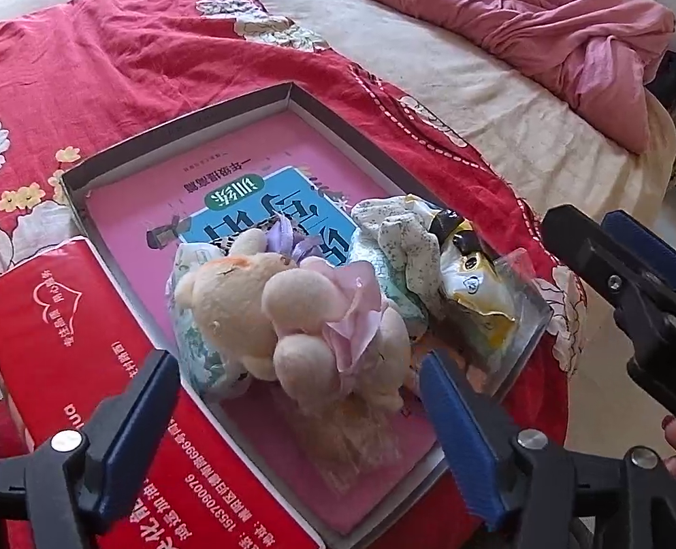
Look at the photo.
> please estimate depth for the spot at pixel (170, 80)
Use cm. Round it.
The camera is separated from the spot at pixel (170, 80) by 37 cm.
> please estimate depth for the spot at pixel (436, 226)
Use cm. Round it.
The camera is separated from the spot at pixel (436, 226) by 25 cm.
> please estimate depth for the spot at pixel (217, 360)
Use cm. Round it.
The camera is separated from the spot at pixel (217, 360) by 19 cm.
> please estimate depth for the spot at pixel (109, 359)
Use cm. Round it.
The camera is separated from the spot at pixel (109, 359) by 15 cm.
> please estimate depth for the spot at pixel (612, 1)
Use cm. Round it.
The camera is separated from the spot at pixel (612, 1) by 57 cm.
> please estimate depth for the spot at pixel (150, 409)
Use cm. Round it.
The camera is separated from the spot at pixel (150, 409) by 9 cm.
